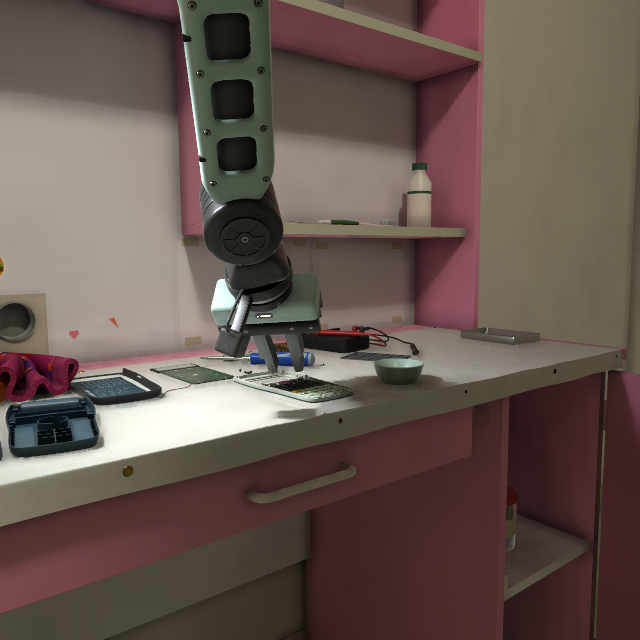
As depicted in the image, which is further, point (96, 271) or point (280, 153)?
point (280, 153)

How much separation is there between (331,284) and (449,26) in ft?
1.867

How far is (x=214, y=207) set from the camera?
20.52 inches

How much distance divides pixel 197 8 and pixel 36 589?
447 mm

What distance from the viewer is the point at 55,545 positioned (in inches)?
18.78

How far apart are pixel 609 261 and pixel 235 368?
4.973ft

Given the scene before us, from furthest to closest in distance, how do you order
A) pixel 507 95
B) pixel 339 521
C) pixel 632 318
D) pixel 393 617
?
pixel 632 318 → pixel 507 95 → pixel 339 521 → pixel 393 617

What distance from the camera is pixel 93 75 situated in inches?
34.45

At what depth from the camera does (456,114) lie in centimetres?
120.7

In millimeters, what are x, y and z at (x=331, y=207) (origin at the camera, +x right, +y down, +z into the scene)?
(22, -218, 1168)

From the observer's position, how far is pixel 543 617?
1111 mm

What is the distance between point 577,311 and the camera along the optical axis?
5.975ft

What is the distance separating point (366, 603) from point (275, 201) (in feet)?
2.723

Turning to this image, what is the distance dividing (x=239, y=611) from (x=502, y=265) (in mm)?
1029

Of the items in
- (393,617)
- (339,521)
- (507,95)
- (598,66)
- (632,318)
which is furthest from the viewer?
(632,318)

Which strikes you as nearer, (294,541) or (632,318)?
(294,541)

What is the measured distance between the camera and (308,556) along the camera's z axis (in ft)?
3.969

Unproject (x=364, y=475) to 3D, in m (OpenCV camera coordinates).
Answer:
(0.050, 0.176, 0.683)

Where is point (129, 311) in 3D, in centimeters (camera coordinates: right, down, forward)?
(-29.6, -1.3, 93.7)

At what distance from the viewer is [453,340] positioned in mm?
1093

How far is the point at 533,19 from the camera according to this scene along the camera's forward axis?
1.564 meters

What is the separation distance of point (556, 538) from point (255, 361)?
62.0cm

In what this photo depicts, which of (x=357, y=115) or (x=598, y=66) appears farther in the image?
(x=598, y=66)
